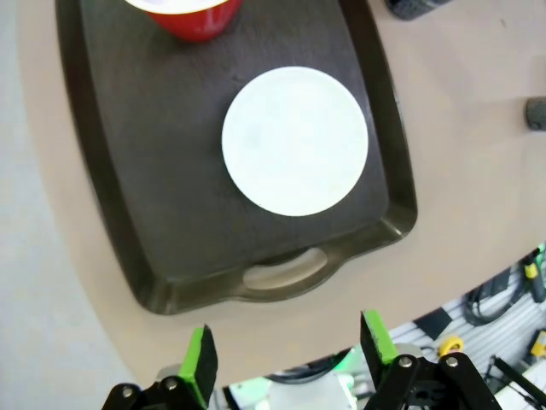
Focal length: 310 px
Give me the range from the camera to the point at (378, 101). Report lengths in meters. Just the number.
0.275

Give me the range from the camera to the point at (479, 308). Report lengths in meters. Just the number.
0.537

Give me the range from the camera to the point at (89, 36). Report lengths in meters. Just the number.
0.225

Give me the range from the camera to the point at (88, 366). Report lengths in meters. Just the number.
1.128

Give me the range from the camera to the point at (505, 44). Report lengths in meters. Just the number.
0.297

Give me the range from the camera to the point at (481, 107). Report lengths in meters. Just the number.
0.307

